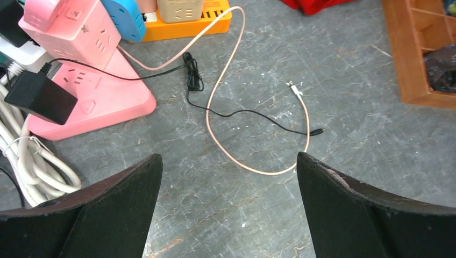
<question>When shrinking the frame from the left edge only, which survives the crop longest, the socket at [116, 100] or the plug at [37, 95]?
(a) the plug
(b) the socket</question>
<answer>(b) the socket</answer>
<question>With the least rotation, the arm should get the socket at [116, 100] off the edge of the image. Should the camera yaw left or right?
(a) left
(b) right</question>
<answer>(b) right</answer>
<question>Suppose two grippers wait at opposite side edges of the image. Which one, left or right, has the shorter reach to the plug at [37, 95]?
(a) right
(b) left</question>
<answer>(b) left</answer>
